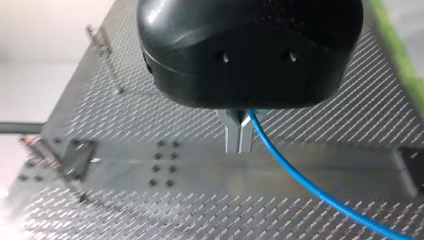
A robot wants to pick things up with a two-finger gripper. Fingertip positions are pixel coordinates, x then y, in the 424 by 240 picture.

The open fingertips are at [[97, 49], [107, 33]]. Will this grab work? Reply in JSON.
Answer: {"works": true}

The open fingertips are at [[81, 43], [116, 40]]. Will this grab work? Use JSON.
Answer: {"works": true}

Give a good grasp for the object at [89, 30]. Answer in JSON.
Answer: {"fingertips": [[82, 44], [115, 39]]}

